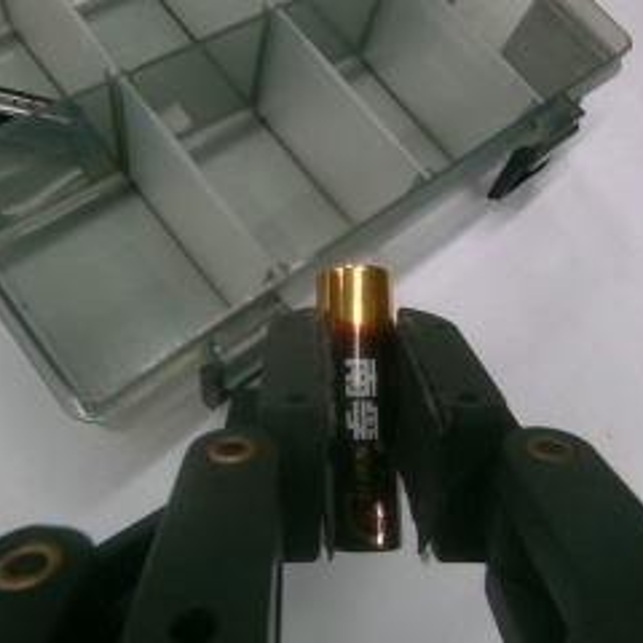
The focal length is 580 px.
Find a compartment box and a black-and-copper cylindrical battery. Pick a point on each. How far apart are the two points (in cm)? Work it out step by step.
Compartment box: at (258, 127), depth ≈ 18.9 cm
Black-and-copper cylindrical battery: at (354, 290), depth ≈ 9.7 cm
Difference across the image ≈ 6.3 cm
Depth difference = 18.9 − 9.7 = 9.2 cm
Distance = √(difference across the image² + depth difference²) = √(6.3² + 9.2²) = 11.2 cm
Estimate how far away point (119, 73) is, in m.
0.137
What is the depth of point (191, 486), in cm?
6.4
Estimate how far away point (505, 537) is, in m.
0.070
